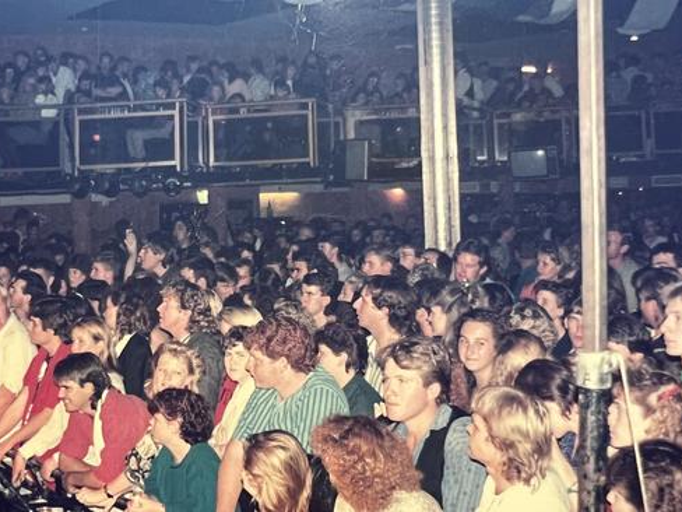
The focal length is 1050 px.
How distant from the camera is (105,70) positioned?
14.2m

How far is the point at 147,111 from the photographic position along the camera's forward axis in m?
13.3

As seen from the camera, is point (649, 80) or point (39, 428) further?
point (649, 80)

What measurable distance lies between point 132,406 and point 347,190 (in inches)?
449

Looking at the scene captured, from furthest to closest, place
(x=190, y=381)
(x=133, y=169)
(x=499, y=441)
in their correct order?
(x=133, y=169), (x=190, y=381), (x=499, y=441)

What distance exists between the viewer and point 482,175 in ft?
45.0

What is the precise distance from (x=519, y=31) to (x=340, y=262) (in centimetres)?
759

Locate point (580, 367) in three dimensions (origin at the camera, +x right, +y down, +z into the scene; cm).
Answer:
(60, 28, 267)

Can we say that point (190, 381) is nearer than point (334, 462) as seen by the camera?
No

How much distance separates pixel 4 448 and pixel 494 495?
3096 millimetres

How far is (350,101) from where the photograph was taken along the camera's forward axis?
44.7 feet

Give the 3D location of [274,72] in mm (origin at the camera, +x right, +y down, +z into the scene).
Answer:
(-932, -2580, 14759)

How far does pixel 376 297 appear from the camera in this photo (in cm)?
563

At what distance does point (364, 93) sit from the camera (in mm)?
13860

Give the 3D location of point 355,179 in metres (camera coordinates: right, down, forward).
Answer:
(0.17, -0.91, 12.61)

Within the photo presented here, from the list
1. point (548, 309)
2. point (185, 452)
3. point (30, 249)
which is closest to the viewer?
point (185, 452)

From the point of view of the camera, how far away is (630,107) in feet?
45.8

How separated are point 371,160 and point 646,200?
14.8 ft

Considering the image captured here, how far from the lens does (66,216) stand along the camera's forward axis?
13.9 meters

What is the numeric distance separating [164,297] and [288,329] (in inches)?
60.5

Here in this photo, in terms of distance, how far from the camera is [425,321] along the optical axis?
19.5 feet

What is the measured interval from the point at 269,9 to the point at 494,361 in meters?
11.5

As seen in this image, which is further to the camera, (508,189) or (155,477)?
(508,189)
